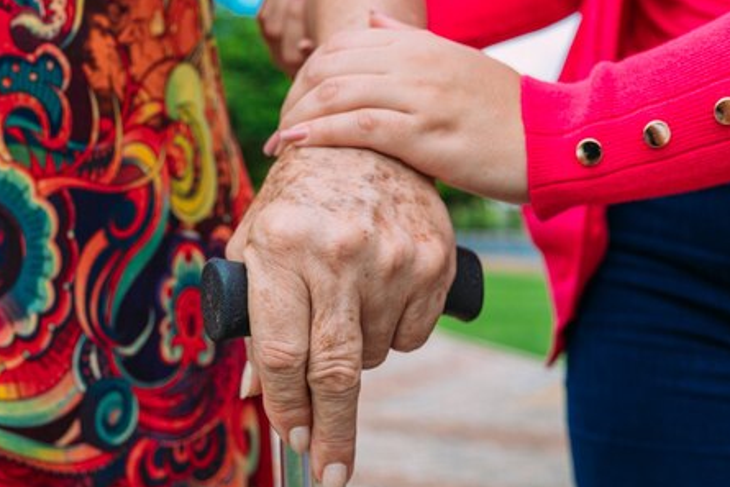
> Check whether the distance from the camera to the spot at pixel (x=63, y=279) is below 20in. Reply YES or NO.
NO
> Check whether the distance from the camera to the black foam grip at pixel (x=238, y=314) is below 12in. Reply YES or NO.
NO
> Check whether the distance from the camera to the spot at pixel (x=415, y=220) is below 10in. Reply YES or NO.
NO
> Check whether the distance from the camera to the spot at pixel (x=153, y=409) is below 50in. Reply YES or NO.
YES
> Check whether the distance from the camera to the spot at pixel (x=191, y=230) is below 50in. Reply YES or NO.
YES
